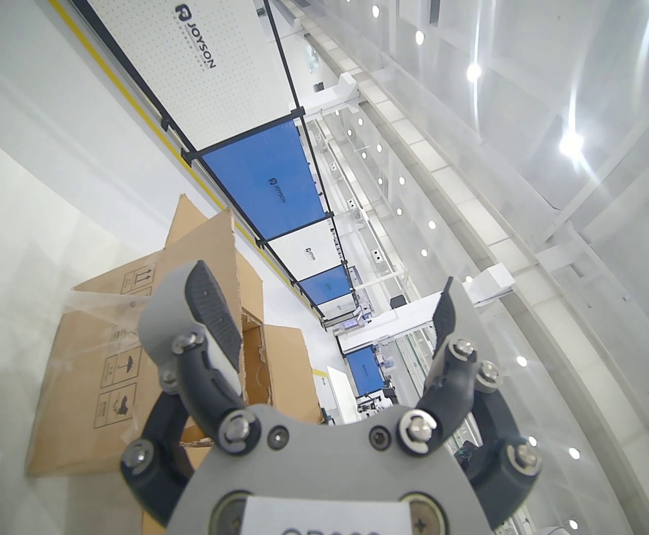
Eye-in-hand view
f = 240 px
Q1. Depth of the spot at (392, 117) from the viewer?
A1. 9.91 meters

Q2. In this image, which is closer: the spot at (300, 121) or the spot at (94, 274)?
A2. the spot at (94, 274)

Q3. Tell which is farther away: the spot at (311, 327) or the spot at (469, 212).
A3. the spot at (469, 212)

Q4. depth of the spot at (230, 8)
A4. 1.48 meters

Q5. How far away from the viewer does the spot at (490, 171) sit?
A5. 8.13 meters

